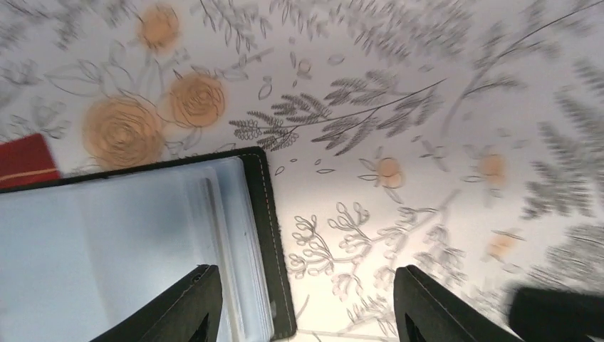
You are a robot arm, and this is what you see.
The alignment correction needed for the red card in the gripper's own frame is 14.0 centimetres left and 0.8 centimetres up.
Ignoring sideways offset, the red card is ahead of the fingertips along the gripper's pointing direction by 6.5 centimetres.
